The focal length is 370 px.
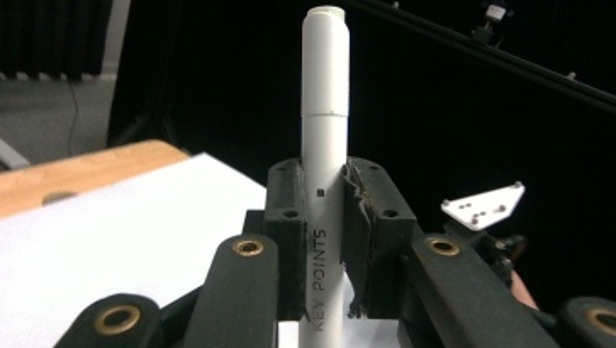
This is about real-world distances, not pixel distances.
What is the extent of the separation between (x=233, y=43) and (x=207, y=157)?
2.397ft

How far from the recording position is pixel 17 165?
137.0 cm

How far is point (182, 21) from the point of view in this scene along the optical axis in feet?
4.20

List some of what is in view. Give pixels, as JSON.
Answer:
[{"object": "slim white plastic marker pen", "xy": [324, 153]}]

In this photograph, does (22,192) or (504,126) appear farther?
(504,126)

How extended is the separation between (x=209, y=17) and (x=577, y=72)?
1084 mm

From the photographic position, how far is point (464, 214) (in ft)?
1.11

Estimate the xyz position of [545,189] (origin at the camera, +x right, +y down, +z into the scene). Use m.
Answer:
(0.616, 0.040, 0.984)

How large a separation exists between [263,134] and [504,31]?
74.9 cm

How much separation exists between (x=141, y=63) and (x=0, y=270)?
4.126ft

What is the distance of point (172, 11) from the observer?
1.25 meters

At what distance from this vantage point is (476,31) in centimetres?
96.9

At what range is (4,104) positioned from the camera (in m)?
1.73

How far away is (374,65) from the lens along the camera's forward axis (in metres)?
1.08

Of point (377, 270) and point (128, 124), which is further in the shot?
point (128, 124)

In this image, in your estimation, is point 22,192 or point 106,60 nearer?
point 22,192

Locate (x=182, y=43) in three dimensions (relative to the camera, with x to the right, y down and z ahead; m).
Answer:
(-0.450, -0.467, 1.296)

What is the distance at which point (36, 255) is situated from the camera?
31.8 cm
